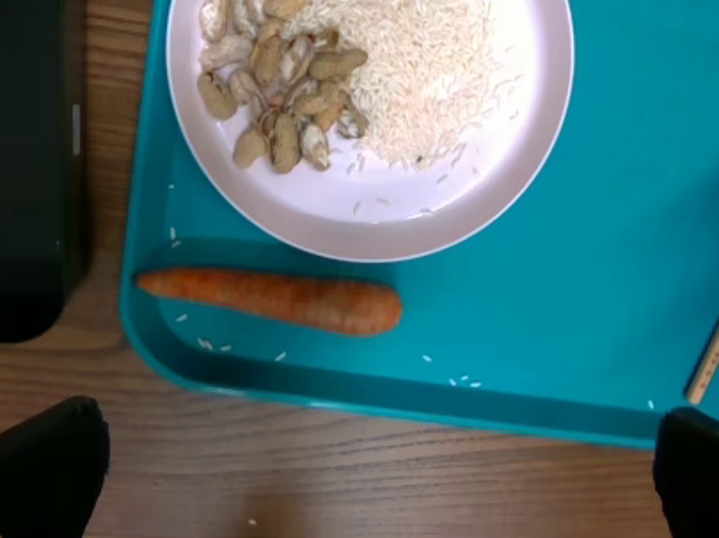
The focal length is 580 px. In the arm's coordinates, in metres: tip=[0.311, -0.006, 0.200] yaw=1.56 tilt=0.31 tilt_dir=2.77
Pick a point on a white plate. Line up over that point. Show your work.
White plate: at (423, 212)
Where the gripper would land: (339, 225)
Gap right in the image ~ 0.044 m
Gap up in the image ~ 0.006 m
Image right, in the arm's axes = (cos(yaw), sin(yaw)) = (cos(1.56), sin(1.56)) = (0.011, 1.000)
Image up, in the arm's axes = (-sin(yaw), cos(yaw)) = (-1.000, 0.011)
Move = gap right * image right + gap up * image up = 0.044 * (0.011, 1.000) + 0.006 * (-1.000, 0.011) = (-0.006, 0.044) m
Target = tip + move = (0.311, -0.006) + (-0.006, 0.044) = (0.305, 0.038) m
Length of the move = sqrt((-0.006)**2 + 0.044**2) = 0.044 m
Lined up before moving (within 0.02 m)? 0.044 >= 0.02, so no
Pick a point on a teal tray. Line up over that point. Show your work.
Teal tray: at (565, 309)
Where the gripper would land: (339, 225)
Gap right in the image ~ 0.125 m
Gap up in the image ~ -0.050 m
Image right, in the arm's axes = (cos(yaw), sin(yaw)) = (cos(1.56), sin(1.56)) = (0.011, 1.000)
Image up, in the arm's axes = (-sin(yaw), cos(yaw)) = (-1.000, 0.011)
Move = gap right * image right + gap up * image up = 0.125 * (0.011, 1.000) + (-0.050) * (-1.000, 0.011) = (0.051, 0.124) m
Target = tip + move = (0.311, -0.006) + (0.051, 0.124) = (0.362, 0.118) m
Length of the move = sqrt(0.051**2 + 0.124**2) = 0.134 m
Lined up before moving (within 0.02 m)? 0.134 >= 0.02, so no
